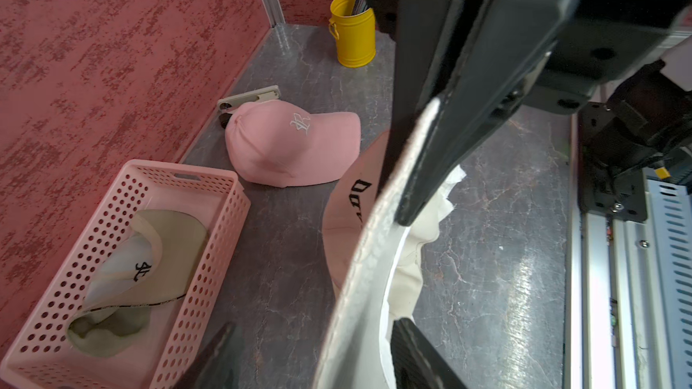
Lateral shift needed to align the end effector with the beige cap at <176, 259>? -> left: 0.239 m
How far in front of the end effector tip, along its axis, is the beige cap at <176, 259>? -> 0.282 m
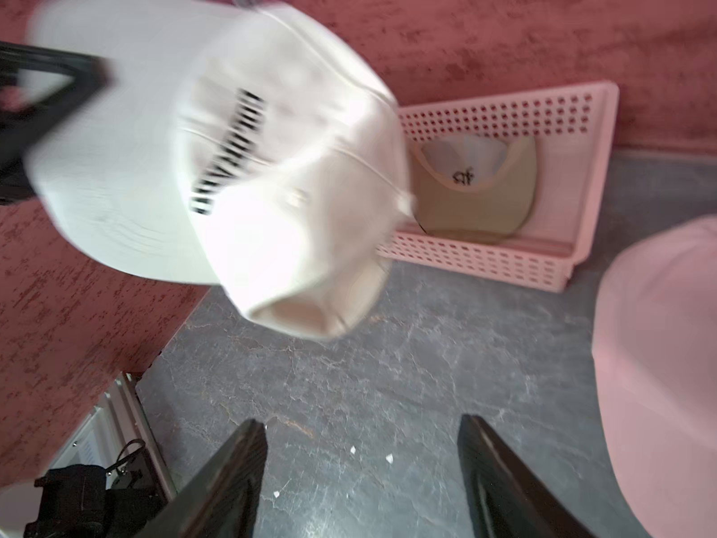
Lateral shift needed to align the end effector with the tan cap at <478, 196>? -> right: 0.172 m
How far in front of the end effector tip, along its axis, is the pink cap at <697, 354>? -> 0.110 m
